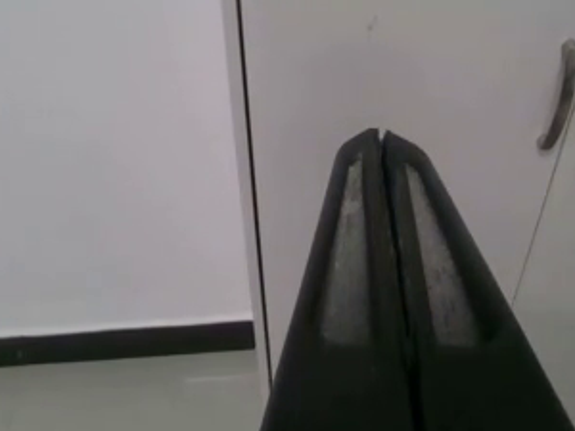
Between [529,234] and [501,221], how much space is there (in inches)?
1.37

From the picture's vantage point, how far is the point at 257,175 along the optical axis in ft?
1.478

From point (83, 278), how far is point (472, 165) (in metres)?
0.619

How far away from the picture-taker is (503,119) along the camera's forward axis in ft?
1.443

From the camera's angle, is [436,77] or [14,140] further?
[14,140]

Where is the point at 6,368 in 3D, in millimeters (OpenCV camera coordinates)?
(-431, 235, 1013)

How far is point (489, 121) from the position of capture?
440 millimetres

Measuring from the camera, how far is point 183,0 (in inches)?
25.05

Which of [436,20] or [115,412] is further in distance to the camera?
[115,412]

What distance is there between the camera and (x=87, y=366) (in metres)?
1.010

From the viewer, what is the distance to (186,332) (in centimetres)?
98.0

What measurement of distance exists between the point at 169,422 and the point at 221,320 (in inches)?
6.35

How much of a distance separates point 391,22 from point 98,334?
2.447 feet

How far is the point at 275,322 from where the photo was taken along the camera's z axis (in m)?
0.569

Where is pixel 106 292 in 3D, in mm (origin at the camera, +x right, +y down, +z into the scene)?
(-256, 108, 923)

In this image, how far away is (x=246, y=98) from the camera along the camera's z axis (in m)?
0.406

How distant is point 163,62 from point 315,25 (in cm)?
34.2

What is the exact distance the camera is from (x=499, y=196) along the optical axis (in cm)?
49.3

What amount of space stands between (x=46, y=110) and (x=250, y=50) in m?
0.413

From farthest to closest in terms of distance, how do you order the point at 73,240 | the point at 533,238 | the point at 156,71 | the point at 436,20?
the point at 73,240
the point at 156,71
the point at 533,238
the point at 436,20

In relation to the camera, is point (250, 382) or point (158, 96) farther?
point (250, 382)

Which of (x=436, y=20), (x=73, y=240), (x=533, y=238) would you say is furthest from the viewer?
(x=73, y=240)

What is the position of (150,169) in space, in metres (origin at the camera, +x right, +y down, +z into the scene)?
(-0.166, -0.057, 0.779)
